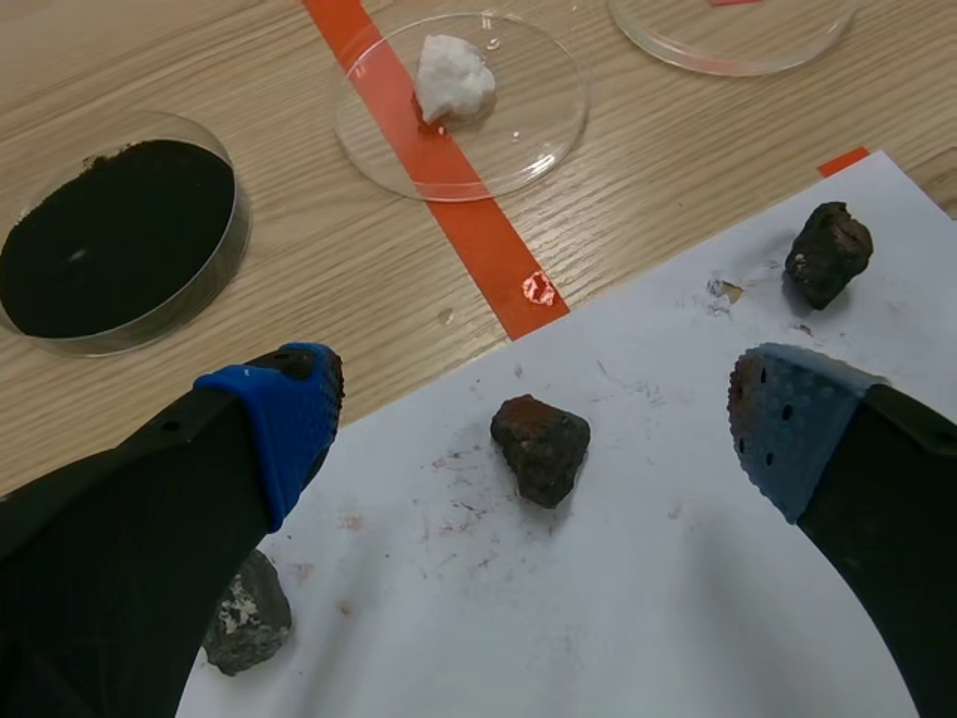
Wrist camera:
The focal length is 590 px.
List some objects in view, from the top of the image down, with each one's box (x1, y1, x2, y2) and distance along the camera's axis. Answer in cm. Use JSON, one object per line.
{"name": "orange tape strip", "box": [304, 0, 568, 340], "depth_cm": 18.1}
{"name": "clear glass dish", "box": [333, 12, 589, 202], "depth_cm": 20.7}
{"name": "white rock", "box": [416, 34, 495, 123], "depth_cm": 20.0}
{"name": "clear glass dish", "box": [0, 112, 251, 356], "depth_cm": 21.4}
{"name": "black powder", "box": [0, 141, 236, 338], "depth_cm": 19.5}
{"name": "orange tape strip", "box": [818, 147, 870, 177], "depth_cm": 19.2}
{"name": "white paper sheet", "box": [179, 154, 957, 718], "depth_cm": 14.8}
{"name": "dark brown rock", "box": [785, 202, 873, 310], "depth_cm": 15.7}
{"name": "dark brown rock", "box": [490, 395, 591, 509], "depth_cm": 14.2}
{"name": "dark brown rock", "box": [203, 550, 292, 676], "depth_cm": 12.9}

